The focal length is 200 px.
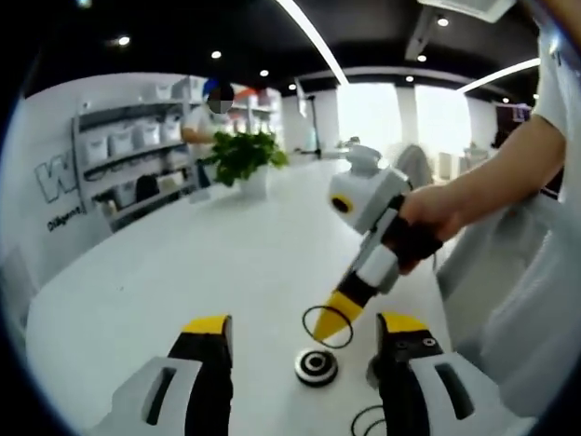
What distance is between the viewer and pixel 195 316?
24.5 centimetres

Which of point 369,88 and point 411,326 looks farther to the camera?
point 369,88

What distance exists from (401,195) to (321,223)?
0.331 meters

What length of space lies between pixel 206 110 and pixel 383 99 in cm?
443.1

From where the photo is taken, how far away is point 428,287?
23.0cm

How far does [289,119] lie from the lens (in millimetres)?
4685

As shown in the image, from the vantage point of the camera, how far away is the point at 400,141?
4.047 metres

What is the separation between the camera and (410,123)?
3.785 meters

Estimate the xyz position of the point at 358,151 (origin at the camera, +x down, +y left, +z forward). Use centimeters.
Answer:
(-6.8, -6.8, 18.6)

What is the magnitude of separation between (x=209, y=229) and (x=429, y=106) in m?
5.329

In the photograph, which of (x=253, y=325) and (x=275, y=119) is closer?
(x=253, y=325)

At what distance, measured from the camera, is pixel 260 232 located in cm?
49.3

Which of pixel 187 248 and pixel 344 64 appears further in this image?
pixel 344 64

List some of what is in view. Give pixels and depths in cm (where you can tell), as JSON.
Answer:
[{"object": "thin black rubber ring", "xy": [328, 327]}, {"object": "metal wheel", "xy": [316, 365], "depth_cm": 14.9}]

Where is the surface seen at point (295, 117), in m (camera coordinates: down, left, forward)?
(-2.564, -0.109, 4.612)

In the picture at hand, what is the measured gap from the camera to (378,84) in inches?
148.19

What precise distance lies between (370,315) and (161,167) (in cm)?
291.8

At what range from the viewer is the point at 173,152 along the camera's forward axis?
2322mm
